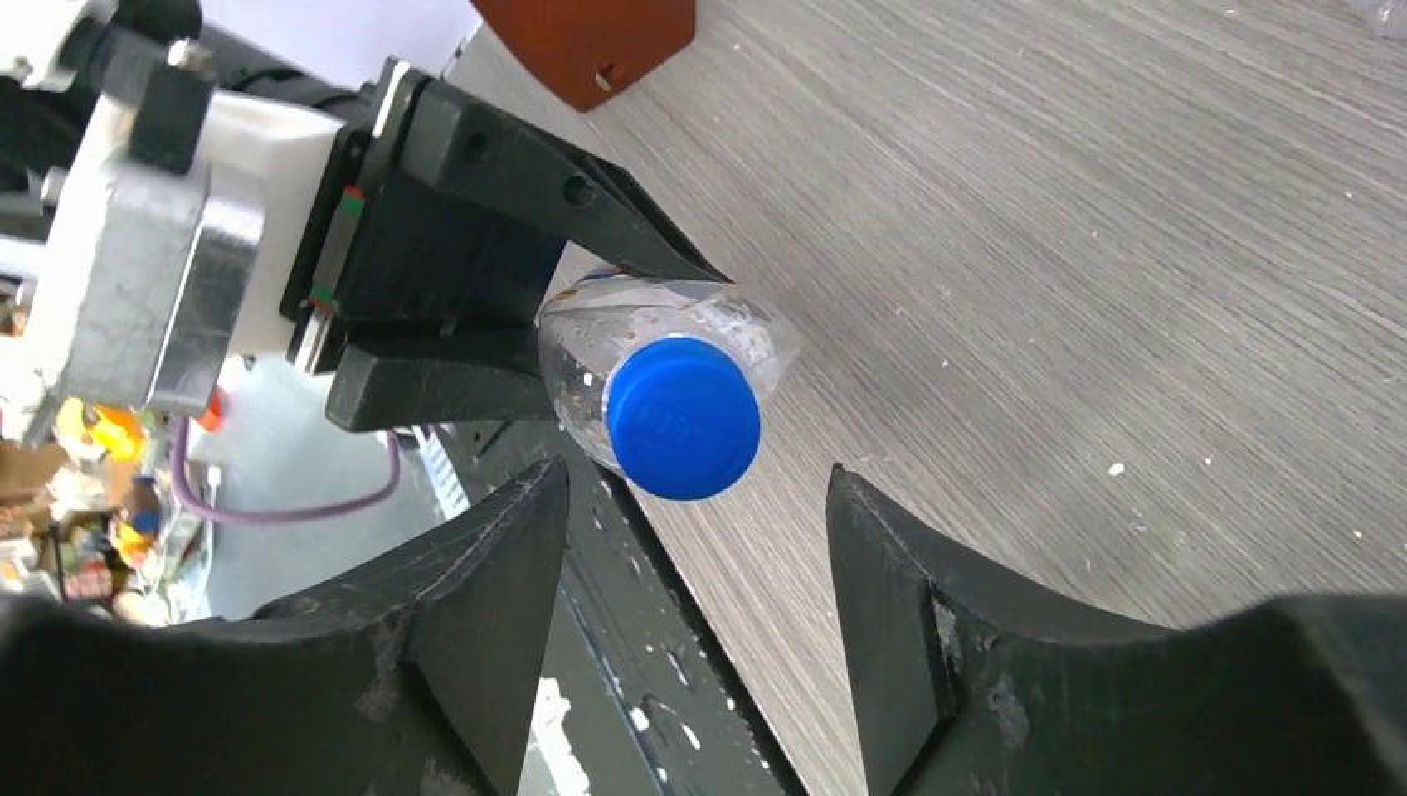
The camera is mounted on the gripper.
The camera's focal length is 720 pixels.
Give me the signed offset of the bottle from the camera along each of the axes x right, y down, z forward, in inches.
(-0.3, -0.4, 5.5)
